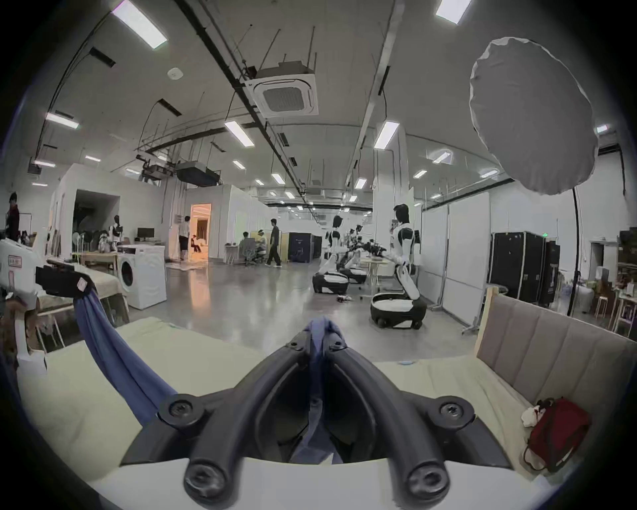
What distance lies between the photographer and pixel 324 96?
3.981 m

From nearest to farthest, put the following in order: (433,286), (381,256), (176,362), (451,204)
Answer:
1. (176,362)
2. (381,256)
3. (451,204)
4. (433,286)

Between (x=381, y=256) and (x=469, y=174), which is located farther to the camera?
(x=469, y=174)

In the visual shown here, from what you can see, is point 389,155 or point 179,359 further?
point 389,155

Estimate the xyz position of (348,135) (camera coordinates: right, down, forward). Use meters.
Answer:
(1.055, -4.259, 5.811)

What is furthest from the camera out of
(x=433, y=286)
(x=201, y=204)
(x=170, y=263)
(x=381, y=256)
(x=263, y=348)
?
(x=201, y=204)

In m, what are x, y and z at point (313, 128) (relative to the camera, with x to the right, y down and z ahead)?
(-0.185, -4.451, 5.645)

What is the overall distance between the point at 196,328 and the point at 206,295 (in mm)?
1288

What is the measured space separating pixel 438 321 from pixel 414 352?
1.041m

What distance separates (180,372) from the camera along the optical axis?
0.510 meters

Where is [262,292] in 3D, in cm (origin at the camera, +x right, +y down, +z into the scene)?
(-110.4, 71.8, 353.9)

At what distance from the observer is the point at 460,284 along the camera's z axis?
221.5 centimetres

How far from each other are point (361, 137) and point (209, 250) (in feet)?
21.324

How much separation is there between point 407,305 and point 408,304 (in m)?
0.014

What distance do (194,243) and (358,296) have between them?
21.836 ft

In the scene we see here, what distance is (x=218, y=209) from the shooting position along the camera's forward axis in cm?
628.6

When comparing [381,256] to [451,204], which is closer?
[381,256]

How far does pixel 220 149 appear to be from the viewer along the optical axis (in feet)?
21.246

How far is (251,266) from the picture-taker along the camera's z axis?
6243 mm

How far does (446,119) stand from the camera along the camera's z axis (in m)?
3.863

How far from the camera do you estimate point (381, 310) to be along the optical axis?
2.093 m

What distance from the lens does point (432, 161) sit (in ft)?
19.246

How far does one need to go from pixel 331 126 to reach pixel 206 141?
5088 mm
